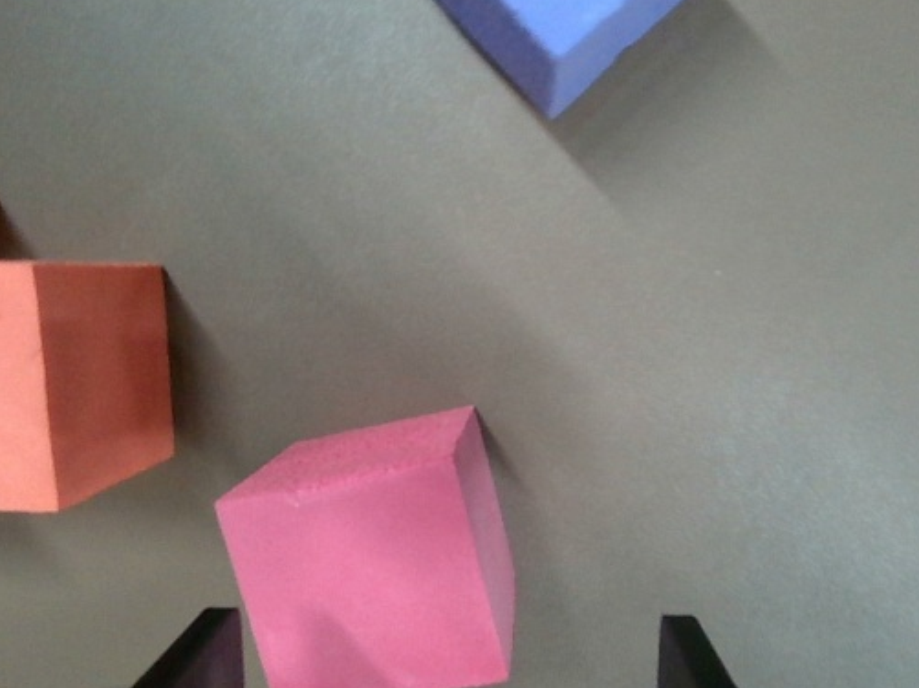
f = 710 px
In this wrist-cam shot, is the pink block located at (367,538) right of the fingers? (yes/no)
No.
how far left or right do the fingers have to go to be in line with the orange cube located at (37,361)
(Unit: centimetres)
I'd say 9.8cm left.
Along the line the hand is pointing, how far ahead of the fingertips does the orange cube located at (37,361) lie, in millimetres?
8mm from the fingertips.
